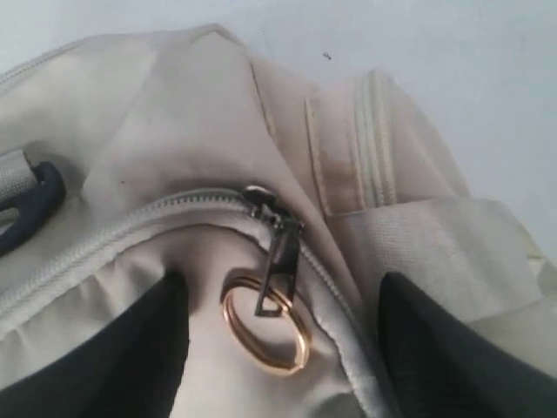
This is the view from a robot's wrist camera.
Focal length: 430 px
Query: Determine, in the wrist camera frame, whether the TCP must shift up or down to point straight at the bag @ (x=244, y=199). Answer in JSON.
Result: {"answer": "up"}
Query: Robot, how far forward along the gripper's axis is the bag @ (x=244, y=199) from your fingertips (cm)? Answer in JSON.
Result: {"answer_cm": 0.5}
Query: How should I move, left or right, to get my gripper in line with the bag @ (x=244, y=199)? Answer in JSON.
Result: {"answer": "left"}
